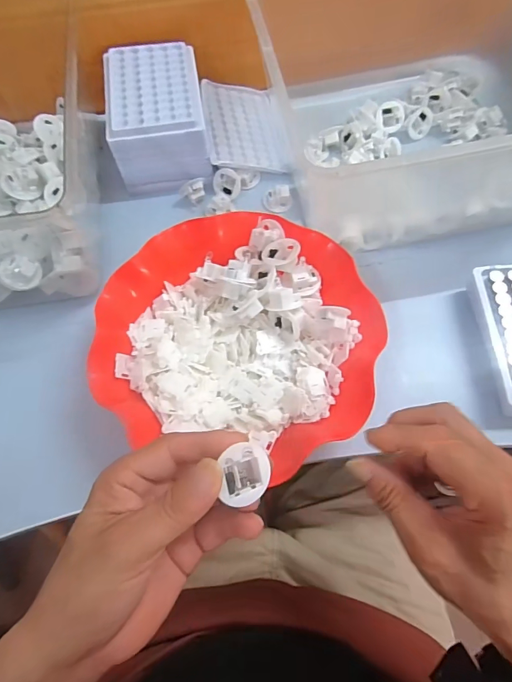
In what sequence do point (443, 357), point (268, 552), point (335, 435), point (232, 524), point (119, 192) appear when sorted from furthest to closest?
point (119, 192), point (268, 552), point (443, 357), point (335, 435), point (232, 524)

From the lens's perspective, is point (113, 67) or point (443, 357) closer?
point (443, 357)

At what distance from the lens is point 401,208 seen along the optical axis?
1.310 ft

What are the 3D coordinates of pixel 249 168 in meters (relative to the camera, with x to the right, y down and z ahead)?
(-0.007, -0.190, 0.455)

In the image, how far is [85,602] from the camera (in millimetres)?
196

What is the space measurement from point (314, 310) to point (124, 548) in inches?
8.70

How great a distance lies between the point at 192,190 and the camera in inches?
17.56

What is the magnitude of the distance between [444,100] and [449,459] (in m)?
0.444

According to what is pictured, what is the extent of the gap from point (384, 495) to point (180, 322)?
206 millimetres

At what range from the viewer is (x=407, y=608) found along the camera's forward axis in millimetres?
373

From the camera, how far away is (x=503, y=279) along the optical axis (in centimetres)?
36.6

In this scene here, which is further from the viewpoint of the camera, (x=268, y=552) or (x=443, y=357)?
(x=268, y=552)

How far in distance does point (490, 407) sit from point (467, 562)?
0.613 feet

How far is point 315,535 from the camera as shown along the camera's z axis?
439 millimetres

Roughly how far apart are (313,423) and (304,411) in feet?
0.039

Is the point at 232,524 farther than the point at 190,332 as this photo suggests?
No

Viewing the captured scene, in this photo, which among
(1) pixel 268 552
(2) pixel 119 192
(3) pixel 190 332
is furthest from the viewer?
(2) pixel 119 192

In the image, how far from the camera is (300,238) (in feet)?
1.191

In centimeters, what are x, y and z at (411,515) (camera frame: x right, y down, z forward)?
(8.7, 9.7, 23.0)

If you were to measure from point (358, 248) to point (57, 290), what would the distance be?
0.298m

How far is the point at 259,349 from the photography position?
1.130ft

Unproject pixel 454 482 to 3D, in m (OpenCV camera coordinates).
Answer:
(0.104, 0.074, 0.216)

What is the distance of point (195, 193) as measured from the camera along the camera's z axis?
45.0 cm
